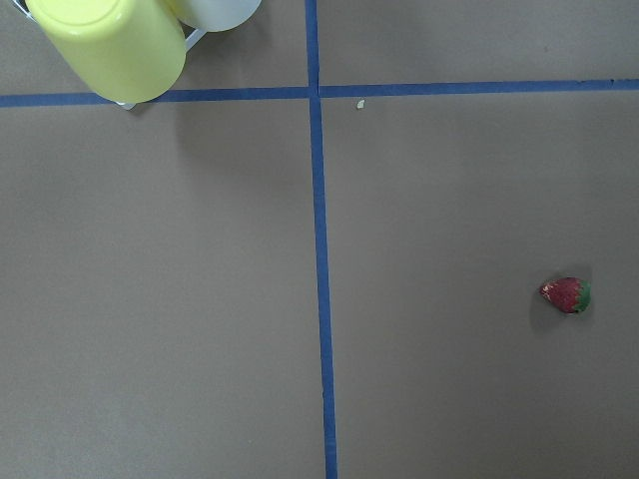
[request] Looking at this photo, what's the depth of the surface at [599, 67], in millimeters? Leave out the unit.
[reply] 409
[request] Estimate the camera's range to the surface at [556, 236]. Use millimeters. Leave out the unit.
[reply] 408
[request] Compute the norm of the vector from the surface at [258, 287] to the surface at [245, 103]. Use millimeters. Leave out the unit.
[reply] 157
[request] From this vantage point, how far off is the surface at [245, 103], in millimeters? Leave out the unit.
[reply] 393
